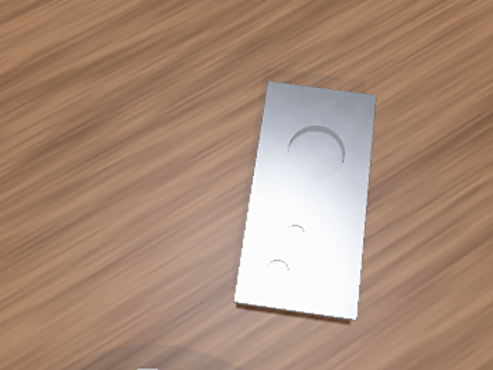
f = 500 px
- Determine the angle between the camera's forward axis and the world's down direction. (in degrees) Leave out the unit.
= 16
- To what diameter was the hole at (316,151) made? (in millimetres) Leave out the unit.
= 35
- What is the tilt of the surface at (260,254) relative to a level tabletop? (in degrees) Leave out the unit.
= 0
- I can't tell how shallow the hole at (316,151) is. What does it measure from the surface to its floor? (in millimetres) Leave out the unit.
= 8
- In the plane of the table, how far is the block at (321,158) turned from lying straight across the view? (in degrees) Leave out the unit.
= 81
